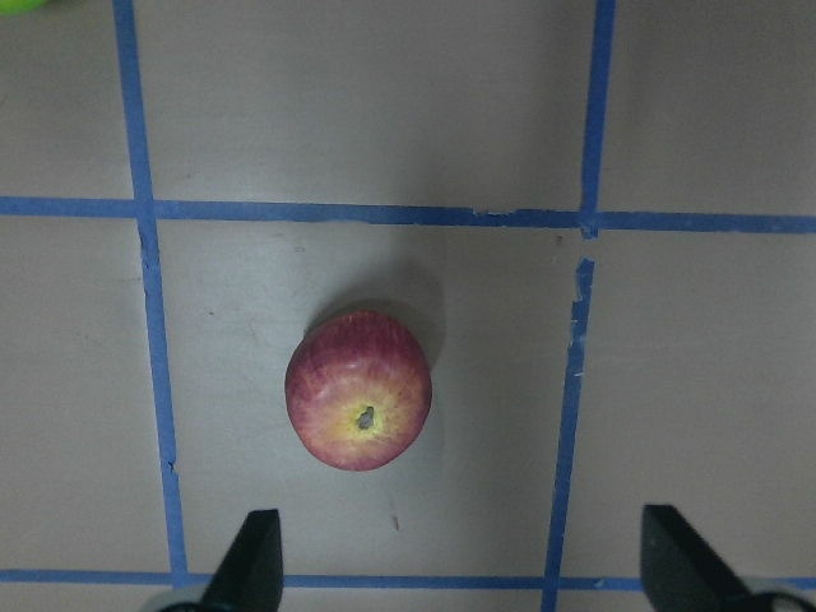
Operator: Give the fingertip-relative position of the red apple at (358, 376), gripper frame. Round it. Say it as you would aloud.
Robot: one inch left, zero inches up, five inches forward
